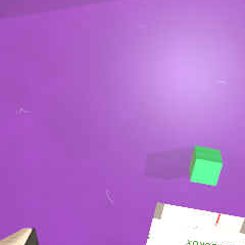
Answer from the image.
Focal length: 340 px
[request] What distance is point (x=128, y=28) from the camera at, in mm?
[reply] 210
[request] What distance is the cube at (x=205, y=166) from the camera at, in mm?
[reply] 223
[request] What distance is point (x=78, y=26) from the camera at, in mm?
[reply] 215
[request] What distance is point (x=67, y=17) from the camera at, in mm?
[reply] 214
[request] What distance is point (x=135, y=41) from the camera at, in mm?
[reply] 213
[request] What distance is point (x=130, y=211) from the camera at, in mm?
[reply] 269
